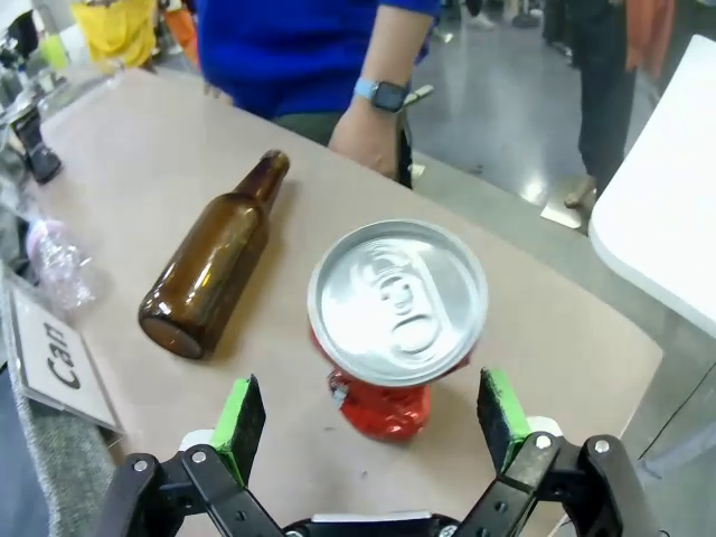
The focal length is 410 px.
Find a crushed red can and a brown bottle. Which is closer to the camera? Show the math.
Crushed red can: pixel (398, 290), depth ≈ 11.8 cm
Brown bottle: pixel (187, 308), depth ≈ 22.3 cm
Compare the depths: 11.8 < 22.3
Closer: crushed red can
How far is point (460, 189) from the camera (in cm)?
159.1
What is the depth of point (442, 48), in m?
2.690
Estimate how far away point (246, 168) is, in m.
0.397
